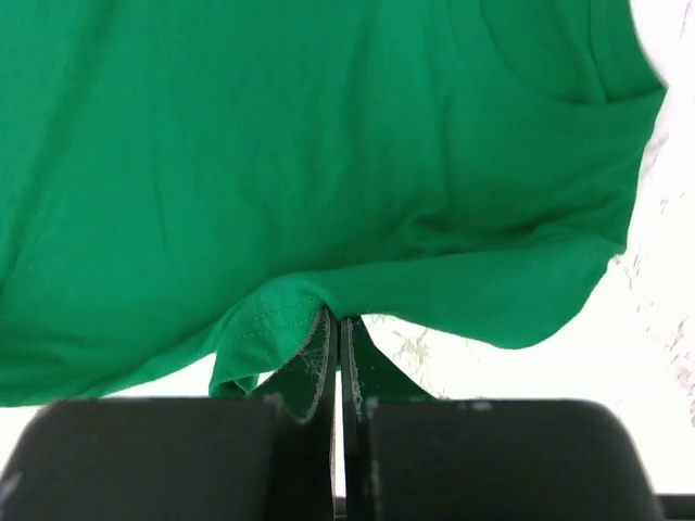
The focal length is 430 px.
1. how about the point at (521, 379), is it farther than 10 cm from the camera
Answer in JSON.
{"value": true}
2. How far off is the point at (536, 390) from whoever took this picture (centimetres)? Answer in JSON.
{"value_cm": 28.4}
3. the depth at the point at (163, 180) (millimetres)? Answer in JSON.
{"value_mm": 284}
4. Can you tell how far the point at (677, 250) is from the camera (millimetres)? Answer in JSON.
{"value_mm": 256}
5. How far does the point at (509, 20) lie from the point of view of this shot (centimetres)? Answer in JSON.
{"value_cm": 24.1}
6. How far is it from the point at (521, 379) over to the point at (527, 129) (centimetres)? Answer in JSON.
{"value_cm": 16.1}
